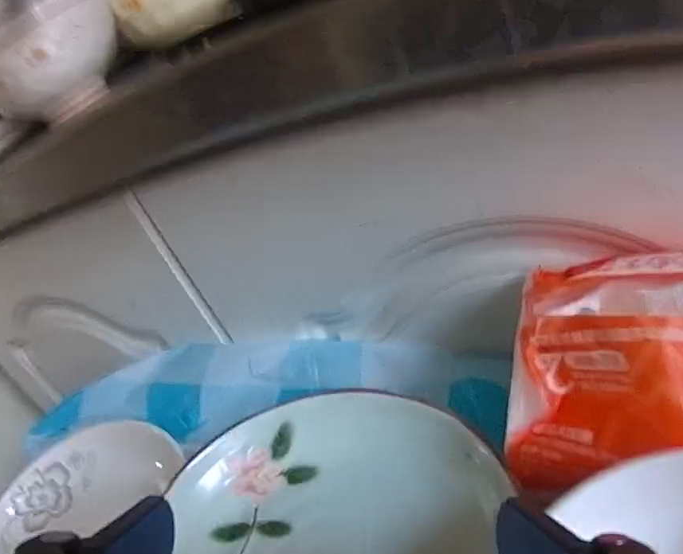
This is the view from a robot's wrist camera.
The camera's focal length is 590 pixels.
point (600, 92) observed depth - 19.5 cm.
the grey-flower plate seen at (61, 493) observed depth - 32.9 cm.
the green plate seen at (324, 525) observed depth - 24.3 cm.
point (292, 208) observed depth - 28.8 cm.
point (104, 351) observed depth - 45.5 cm.
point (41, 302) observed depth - 44.7 cm.
